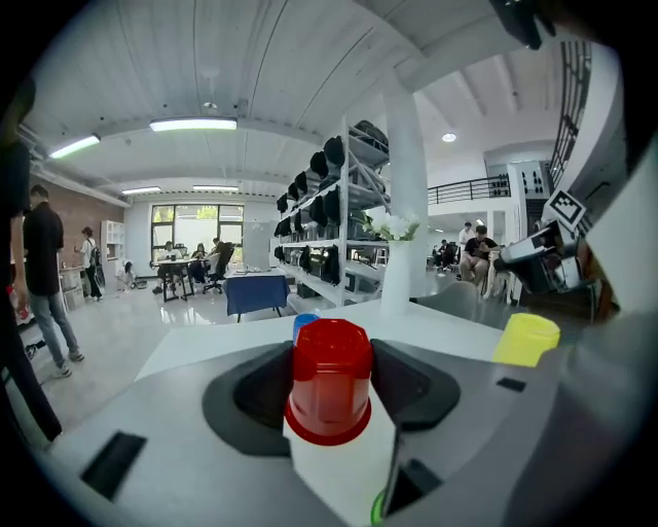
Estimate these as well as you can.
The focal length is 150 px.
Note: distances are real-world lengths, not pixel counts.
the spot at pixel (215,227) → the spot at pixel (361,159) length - 15.6 ft
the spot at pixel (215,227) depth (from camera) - 13.5 ft
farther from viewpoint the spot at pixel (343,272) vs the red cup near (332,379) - the spot at pixel (343,272)
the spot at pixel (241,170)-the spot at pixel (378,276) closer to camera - the spot at pixel (378,276)
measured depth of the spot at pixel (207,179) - 9.9 ft
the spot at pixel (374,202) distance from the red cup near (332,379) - 5.1 ft
